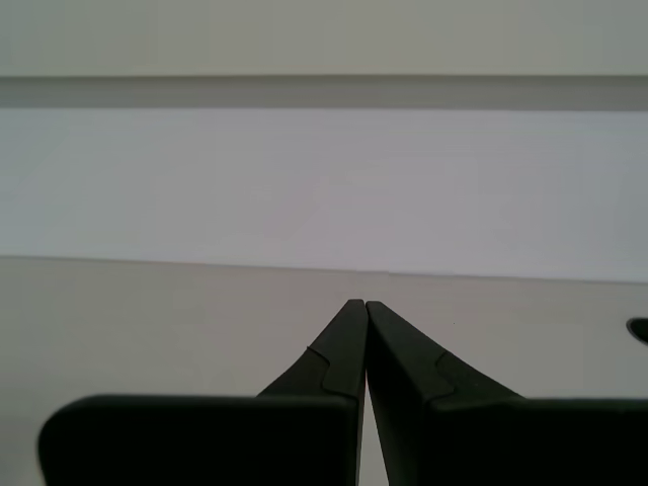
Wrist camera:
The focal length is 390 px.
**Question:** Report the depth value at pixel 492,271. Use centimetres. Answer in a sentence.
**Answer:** Measured from the camera, pixel 492,271 is 60.0 centimeters away.

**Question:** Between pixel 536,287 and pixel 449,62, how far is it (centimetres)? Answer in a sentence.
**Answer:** Measured in 3D, the distance from pixel 449,62 to pixel 536,287 is 34.6 centimeters.

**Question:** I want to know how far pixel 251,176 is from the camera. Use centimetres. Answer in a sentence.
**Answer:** The distance between the lens and pixel 251,176 is 56.0 centimeters.

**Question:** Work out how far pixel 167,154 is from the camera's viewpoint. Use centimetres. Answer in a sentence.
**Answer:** In this image, the depth of pixel 167,154 is roughly 55.4 centimeters.

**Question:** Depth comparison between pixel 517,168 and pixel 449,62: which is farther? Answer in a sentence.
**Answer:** In this photo, of pixel 517,168 and pixel 449,62, the more distant one is pixel 517,168.

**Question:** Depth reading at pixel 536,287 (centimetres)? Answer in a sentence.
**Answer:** In this image, the depth of pixel 536,287 is roughly 57.6 centimeters.

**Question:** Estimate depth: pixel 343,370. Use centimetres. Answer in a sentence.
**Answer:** From the viewpoint of this photo, pixel 343,370 is 6.6 centimeters away.

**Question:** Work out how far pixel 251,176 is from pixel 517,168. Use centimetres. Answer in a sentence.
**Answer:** In the real scene, pixel 251,176 and pixel 517,168 are separated by 36.4 centimeters, point to point.

